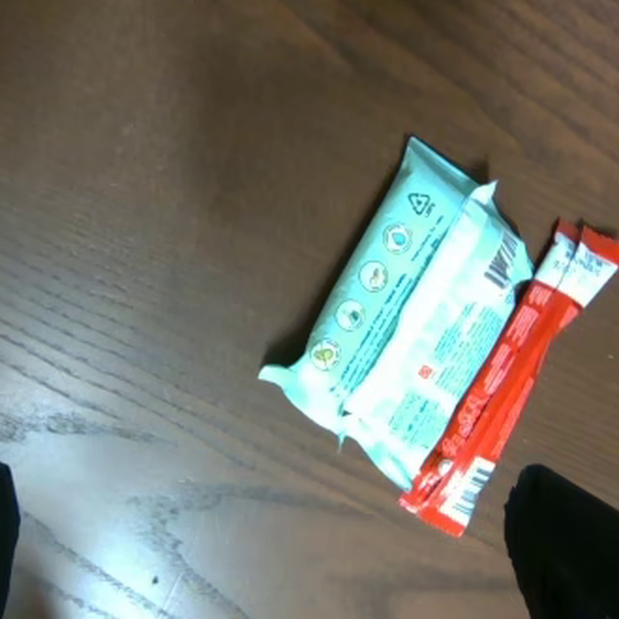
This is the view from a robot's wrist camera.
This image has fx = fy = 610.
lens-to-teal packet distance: 0.253 metres.
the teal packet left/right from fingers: Right 0.069 metres.
